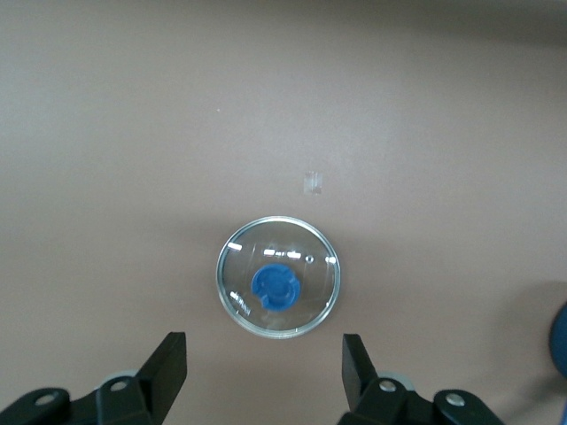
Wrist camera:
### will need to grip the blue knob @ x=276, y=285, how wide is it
Around 2.1 inches.

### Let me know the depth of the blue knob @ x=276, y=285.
Around 17.0 inches.

